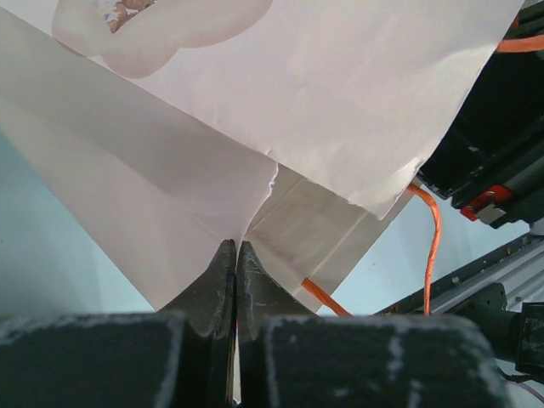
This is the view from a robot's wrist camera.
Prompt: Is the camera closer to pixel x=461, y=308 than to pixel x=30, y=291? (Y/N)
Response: N

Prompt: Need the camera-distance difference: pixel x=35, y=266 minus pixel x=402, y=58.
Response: Pixel x=35, y=266 sits deeper in the scene than pixel x=402, y=58, by 135 millimeters.

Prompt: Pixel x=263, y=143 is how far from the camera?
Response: The image puts pixel x=263, y=143 at a depth of 116 millimeters.

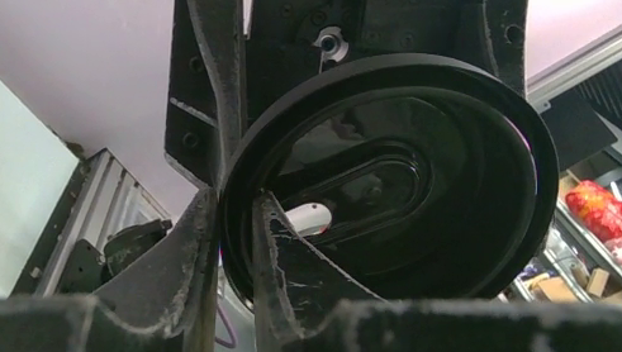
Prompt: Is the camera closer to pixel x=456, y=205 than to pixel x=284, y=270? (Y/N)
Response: N

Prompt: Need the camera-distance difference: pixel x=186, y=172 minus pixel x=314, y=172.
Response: Pixel x=186, y=172 sits deeper in the scene than pixel x=314, y=172, by 56 millimeters.

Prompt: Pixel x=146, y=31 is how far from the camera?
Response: The image puts pixel x=146, y=31 at a depth of 743 millimeters.

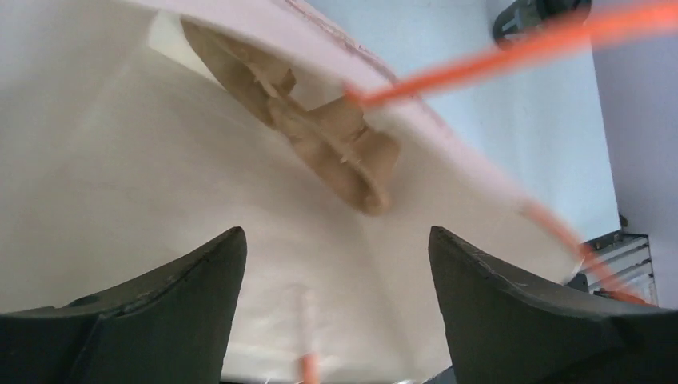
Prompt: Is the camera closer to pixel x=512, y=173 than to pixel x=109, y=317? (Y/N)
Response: N

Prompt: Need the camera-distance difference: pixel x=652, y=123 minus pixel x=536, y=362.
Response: Pixel x=652, y=123 sits deeper in the scene than pixel x=536, y=362, by 552 millimeters.

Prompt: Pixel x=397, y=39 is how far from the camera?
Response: The image puts pixel x=397, y=39 at a depth of 451 millimeters.

